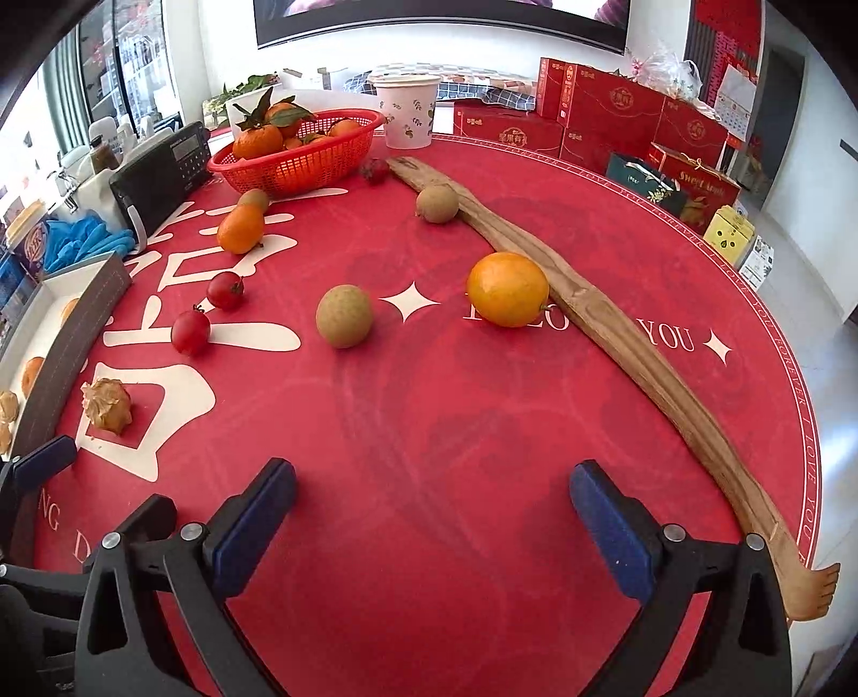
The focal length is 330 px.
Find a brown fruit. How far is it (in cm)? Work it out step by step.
Pixel: (344, 315)
Edges: (340, 284), (348, 348)
Apparent size = √((348 - 340)² + (348 - 284)²) = 64 px
True size ≈ 2.8 cm
Distance from the camera = focal length · true size / apparent size = 330 · 2.8 / 64 = 14.4 cm
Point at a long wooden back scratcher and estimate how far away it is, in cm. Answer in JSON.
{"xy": [617, 343], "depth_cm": 14.0}
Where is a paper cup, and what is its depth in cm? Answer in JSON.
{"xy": [405, 110], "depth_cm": 26.4}
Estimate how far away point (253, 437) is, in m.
0.121
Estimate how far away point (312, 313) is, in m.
0.160
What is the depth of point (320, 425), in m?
0.125
